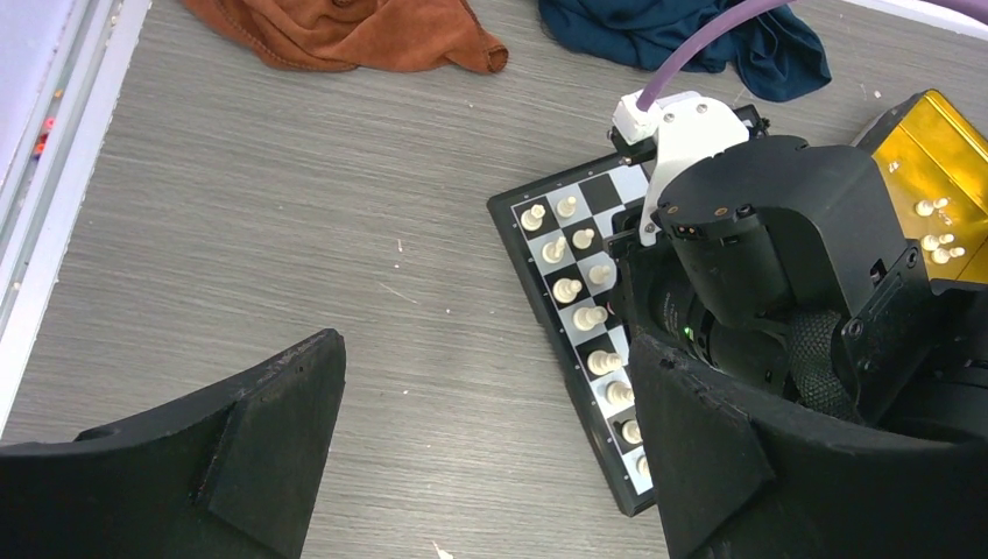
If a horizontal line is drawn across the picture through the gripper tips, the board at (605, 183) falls above it.
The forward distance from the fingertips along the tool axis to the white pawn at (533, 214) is 23.1 cm.
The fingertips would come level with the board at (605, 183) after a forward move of 26.9 cm.
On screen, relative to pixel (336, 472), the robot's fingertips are higher.
